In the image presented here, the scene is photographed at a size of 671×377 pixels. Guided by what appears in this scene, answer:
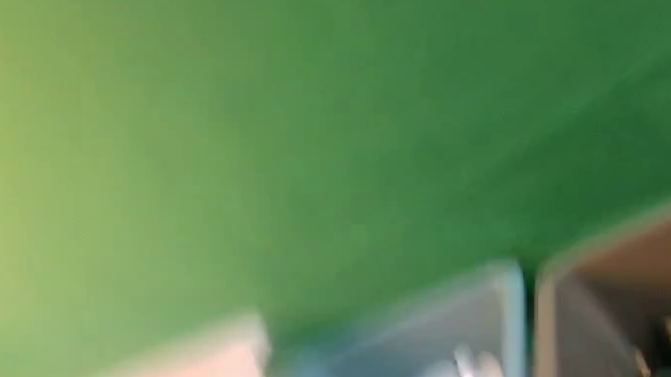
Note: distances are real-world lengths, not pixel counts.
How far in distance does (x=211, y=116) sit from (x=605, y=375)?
36.7 centimetres

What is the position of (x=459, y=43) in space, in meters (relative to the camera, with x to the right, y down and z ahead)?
(0.093, -0.109, 0.666)

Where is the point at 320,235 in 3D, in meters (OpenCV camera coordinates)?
(-0.012, 0.040, 0.751)

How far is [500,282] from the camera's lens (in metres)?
0.704

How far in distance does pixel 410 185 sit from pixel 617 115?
6.69 inches

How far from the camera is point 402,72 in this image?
68.5 cm

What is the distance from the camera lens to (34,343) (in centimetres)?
86.0

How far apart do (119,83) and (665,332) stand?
46.4 cm

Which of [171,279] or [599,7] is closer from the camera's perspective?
[599,7]

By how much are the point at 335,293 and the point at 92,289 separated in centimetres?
22.4

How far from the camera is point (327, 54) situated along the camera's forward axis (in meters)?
0.693

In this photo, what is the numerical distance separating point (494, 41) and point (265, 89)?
0.184 metres

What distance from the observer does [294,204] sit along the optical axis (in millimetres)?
746

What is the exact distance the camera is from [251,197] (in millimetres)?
752

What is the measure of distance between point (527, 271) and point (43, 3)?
1.446 feet

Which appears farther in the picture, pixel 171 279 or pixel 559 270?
pixel 171 279

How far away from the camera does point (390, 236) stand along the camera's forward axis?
737 millimetres

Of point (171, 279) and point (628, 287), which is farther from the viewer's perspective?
point (171, 279)

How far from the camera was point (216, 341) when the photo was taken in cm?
79.4

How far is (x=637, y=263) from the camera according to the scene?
64.4cm

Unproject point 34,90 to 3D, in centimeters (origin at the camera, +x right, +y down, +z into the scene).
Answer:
(-24.6, -8.1, 76.0)
